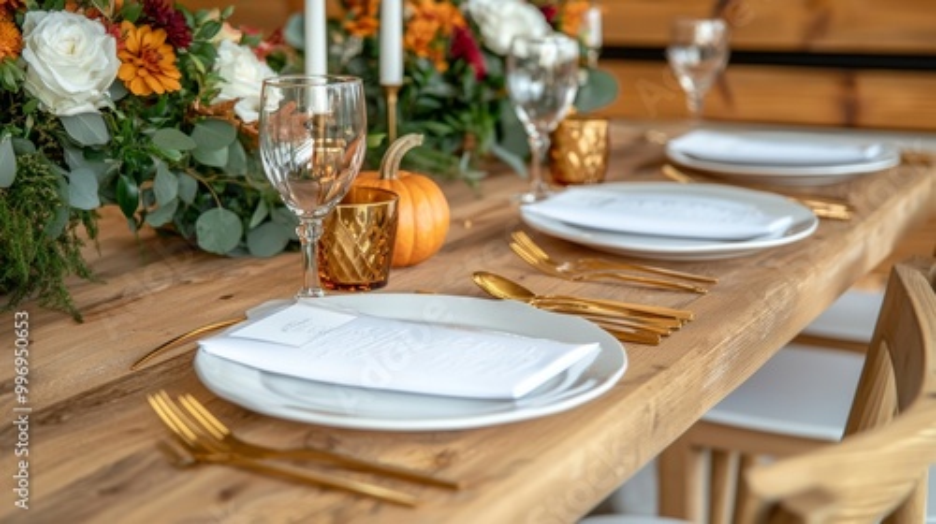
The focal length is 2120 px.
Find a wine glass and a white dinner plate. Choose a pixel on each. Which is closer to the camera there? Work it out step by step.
Wine glass: at (311, 152), depth: about 149.1 cm
White dinner plate: at (424, 407), depth: about 128.8 cm
Compare the depths: 128.8 < 149.1
Answer: white dinner plate
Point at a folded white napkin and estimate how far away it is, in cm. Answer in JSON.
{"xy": [394, 354], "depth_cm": 136.6}
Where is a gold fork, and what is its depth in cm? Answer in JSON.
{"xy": [302, 455], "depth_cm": 123.6}
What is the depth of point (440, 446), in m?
1.26
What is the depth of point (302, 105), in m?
1.47
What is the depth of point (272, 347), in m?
1.38
